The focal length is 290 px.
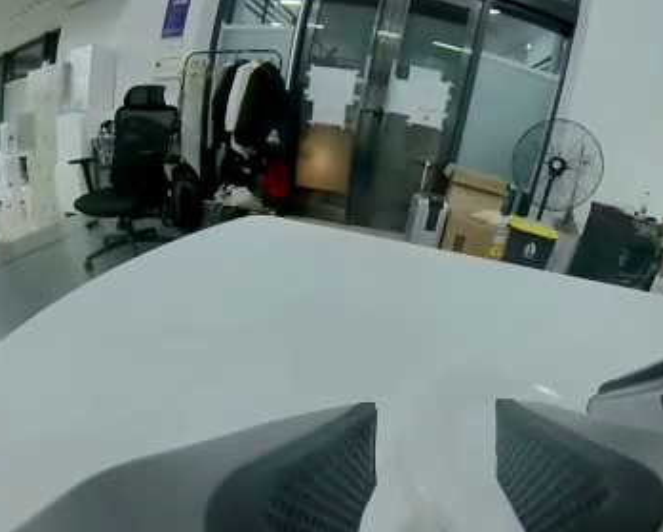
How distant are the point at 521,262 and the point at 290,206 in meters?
2.314

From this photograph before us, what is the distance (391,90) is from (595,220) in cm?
223.1

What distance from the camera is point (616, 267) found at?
158.2 cm

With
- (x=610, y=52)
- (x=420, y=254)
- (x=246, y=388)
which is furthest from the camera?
(x=610, y=52)

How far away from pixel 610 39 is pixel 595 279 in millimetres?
2320

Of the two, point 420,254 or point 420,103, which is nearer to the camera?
point 420,254

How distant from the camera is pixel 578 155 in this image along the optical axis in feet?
6.074

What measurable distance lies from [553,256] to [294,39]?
3243mm

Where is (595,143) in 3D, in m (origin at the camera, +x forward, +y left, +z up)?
(1.721, -2.251, 1.146)

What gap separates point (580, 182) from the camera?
1.918 m

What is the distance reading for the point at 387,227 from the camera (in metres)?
2.946

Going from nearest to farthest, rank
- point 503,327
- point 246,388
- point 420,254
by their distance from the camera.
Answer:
point 246,388 < point 503,327 < point 420,254

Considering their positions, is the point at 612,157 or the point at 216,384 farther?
the point at 612,157

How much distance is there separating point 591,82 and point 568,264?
1.775 metres

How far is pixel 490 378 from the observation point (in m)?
0.205

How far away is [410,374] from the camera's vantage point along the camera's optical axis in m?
0.216

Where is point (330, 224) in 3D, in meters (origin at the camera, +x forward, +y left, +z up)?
(3.013, 0.018, 0.427)

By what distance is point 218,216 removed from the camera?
285.2 centimetres

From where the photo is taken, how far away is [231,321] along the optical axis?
272mm

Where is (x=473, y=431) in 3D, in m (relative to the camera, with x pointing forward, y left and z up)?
(0.162, -0.088, -0.114)

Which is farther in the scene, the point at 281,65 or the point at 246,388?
the point at 281,65

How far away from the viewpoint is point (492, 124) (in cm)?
229.4

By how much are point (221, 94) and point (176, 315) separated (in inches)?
100.13
